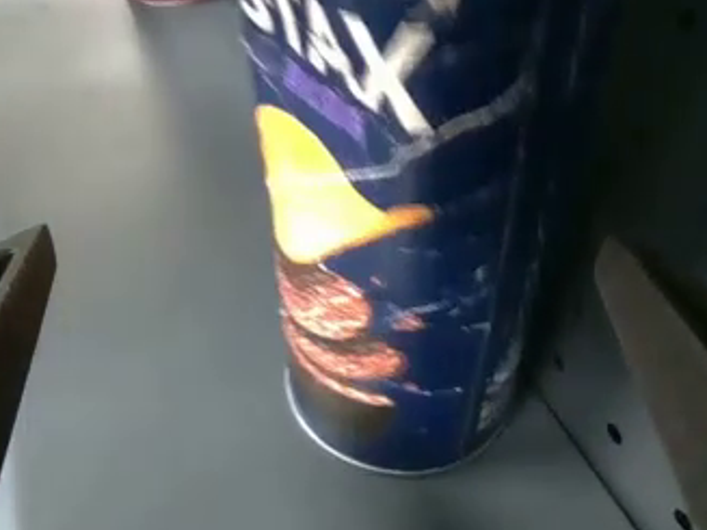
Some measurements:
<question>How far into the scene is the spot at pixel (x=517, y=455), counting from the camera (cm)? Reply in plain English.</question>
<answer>The spot at pixel (x=517, y=455) has a depth from the camera of 20.3 centimeters.</answer>
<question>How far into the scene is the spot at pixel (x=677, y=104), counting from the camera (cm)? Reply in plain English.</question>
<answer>The spot at pixel (x=677, y=104) has a depth from the camera of 13.4 centimeters.</answer>
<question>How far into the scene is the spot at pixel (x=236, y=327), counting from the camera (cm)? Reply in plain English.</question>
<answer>The spot at pixel (x=236, y=327) has a depth from the camera of 23.6 centimeters.</answer>
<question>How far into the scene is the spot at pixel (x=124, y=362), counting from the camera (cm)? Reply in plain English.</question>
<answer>The spot at pixel (x=124, y=362) has a depth from the camera of 22.6 centimeters.</answer>
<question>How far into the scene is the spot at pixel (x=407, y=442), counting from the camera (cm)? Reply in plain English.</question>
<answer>The spot at pixel (x=407, y=442) has a depth from the camera of 18.5 centimeters.</answer>
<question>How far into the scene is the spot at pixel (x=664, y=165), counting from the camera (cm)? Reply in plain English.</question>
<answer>The spot at pixel (x=664, y=165) has a depth from the camera of 14.1 centimeters.</answer>
